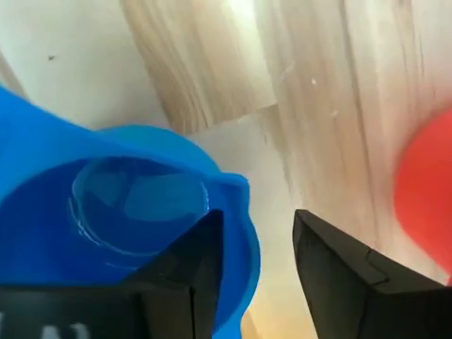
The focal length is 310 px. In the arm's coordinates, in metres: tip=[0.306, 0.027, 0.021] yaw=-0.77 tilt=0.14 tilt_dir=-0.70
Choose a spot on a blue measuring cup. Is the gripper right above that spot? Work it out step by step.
Blue measuring cup: at (104, 226)
Going straight down, the gripper lands at: (246, 192)
Gap right in the picture ≈ -0.060 m
Gap up in the picture ≈ -0.008 m
Picture right, in the arm's axes = (cos(yaw), sin(yaw)) = (cos(-0.77), sin(-0.77)) = (0.718, -0.696)
Picture up, in the arm's axes = (-sin(yaw), cos(yaw)) = (0.696, 0.718)
Move = gap right * picture right + gap up * picture up = -0.060 * (0.718, -0.696) + (-0.008) * (0.696, 0.718) = (-0.049, 0.036) m
Goal = tip + move = (0.306, 0.027) + (-0.049, 0.036) = (0.257, 0.063) m
Length of the move = sqrt((-0.049)^2 + 0.036^2) = 0.061 m
Lined up (within 0.02 m)? 0.061 >= 0.02, so no
